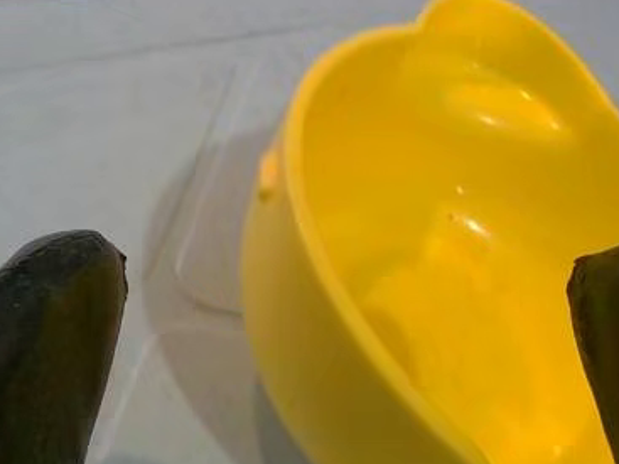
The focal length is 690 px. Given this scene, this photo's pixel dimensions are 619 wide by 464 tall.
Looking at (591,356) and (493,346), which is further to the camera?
(493,346)

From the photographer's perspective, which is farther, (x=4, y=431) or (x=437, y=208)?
(x=437, y=208)

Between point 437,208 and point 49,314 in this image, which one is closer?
point 49,314

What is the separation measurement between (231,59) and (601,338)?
0.144 metres

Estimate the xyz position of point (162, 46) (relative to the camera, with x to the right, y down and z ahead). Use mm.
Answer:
(-42, -53, 195)

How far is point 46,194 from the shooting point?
0.150 meters

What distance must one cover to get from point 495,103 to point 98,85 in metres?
0.100

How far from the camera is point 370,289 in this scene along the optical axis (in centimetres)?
17.4

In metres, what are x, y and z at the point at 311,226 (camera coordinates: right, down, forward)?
(0.000, -0.001, 0.094)

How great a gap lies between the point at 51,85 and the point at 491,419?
0.135 metres

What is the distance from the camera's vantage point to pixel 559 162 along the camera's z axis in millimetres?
174

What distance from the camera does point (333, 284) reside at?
0.090 metres

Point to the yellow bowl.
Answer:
(506, 356)

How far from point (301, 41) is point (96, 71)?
0.072 meters

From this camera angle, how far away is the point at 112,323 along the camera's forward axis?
0.313 feet

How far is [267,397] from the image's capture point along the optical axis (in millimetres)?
143

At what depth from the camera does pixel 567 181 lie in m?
0.174

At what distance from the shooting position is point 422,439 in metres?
0.086
